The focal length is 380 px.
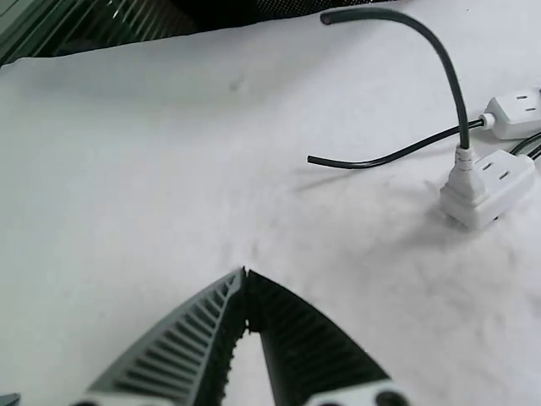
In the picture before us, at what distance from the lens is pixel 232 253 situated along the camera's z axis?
263 millimetres

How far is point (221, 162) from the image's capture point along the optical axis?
0.317 meters

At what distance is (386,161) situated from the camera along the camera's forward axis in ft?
0.909

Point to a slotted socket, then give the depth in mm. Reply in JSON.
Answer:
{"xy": [490, 181], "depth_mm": 222}

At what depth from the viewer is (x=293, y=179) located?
289 mm

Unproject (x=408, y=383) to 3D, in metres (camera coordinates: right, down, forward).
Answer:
(0.069, 0.090, 0.193)

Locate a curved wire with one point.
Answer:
(444, 59)

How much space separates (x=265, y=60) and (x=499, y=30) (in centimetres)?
21.5

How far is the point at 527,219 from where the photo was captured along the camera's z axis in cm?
22.9

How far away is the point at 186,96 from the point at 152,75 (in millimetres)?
68

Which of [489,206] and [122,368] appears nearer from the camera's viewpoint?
[122,368]

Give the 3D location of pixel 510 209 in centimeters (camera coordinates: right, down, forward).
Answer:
(14.6, 0.3, 23.5)

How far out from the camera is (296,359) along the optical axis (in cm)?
9.0

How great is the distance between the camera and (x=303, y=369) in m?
0.087

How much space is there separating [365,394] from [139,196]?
0.276m

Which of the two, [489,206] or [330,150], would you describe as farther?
[330,150]

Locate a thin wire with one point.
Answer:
(390, 158)

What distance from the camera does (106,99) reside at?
415 millimetres

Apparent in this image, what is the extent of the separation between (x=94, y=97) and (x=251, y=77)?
18.1cm

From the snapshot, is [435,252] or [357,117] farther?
[357,117]
